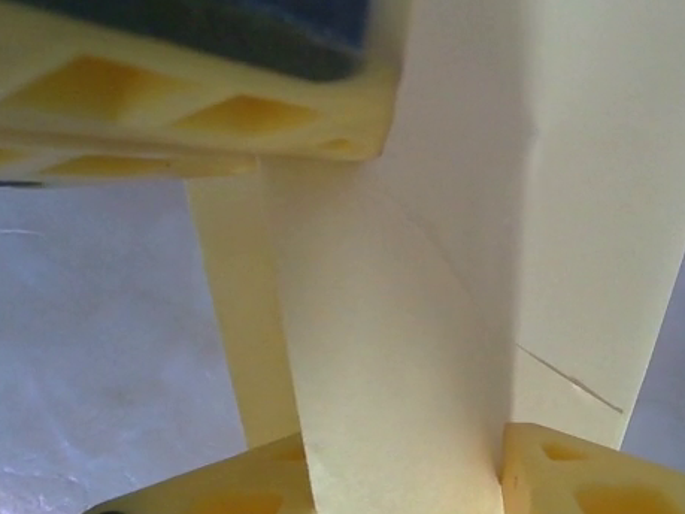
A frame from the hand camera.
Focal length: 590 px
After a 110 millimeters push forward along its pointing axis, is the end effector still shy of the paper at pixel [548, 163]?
no
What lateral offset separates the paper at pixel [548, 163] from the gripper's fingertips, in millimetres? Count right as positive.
24
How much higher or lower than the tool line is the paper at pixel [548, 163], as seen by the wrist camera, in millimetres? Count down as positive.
-32
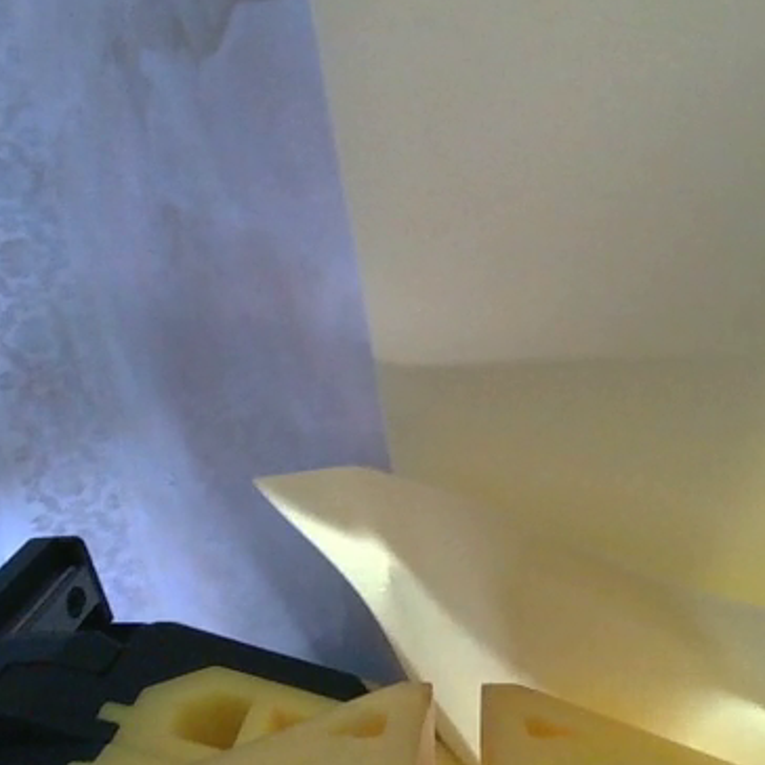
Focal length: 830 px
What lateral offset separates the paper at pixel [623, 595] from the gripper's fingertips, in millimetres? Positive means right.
18
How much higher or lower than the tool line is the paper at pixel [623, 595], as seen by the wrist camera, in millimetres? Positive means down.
-15
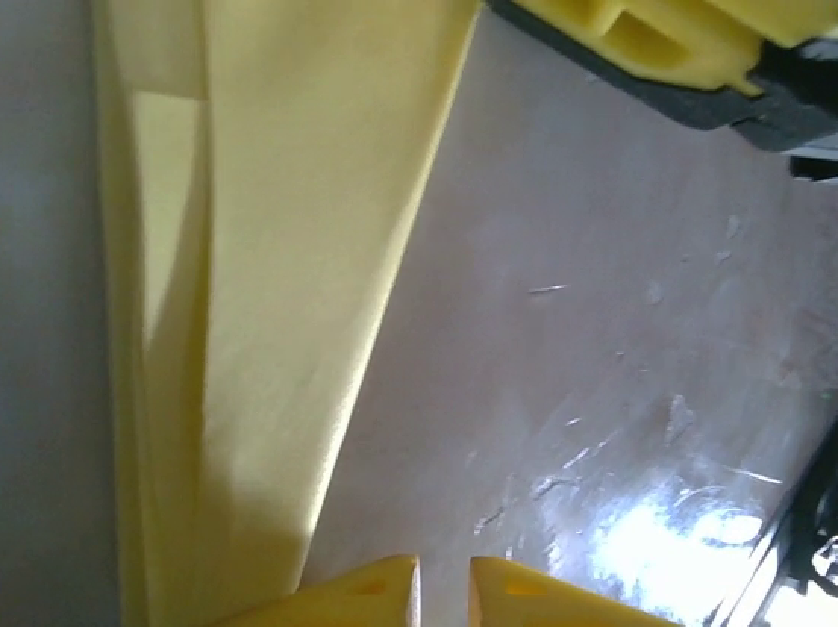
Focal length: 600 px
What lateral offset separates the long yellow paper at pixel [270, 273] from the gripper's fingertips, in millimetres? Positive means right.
-21
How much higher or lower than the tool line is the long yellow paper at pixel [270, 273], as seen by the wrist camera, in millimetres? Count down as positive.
-51
